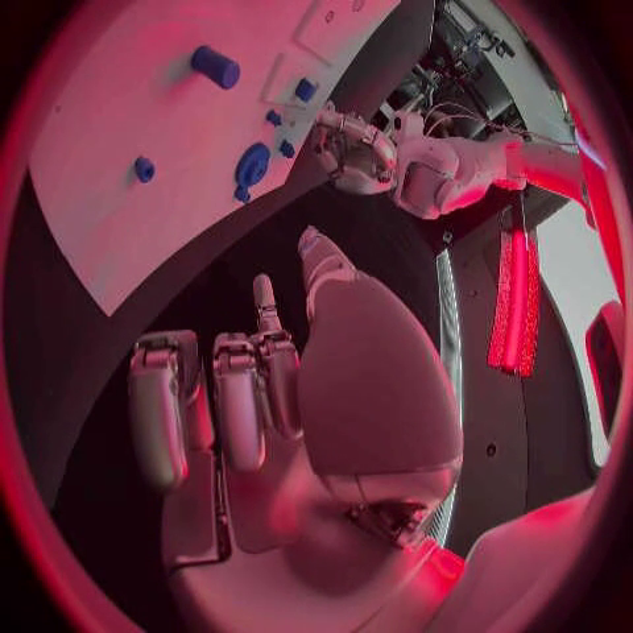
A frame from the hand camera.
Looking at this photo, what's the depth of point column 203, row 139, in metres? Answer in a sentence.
The camera sees point column 203, row 139 at a depth of 0.121 metres.

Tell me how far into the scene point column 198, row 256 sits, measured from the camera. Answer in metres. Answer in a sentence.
In camera coordinates, point column 198, row 256 has a depth of 0.280 metres.

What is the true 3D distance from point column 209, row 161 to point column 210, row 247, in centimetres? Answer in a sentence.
A straight line from point column 209, row 161 to point column 210, row 247 would be 17.3 centimetres long.

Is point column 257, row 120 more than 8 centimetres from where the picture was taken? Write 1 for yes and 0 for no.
1

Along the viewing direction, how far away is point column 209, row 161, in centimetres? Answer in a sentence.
Seen from the camera, point column 209, row 161 lies at a depth of 14.9 centimetres.

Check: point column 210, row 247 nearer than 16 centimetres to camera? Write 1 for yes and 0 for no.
0

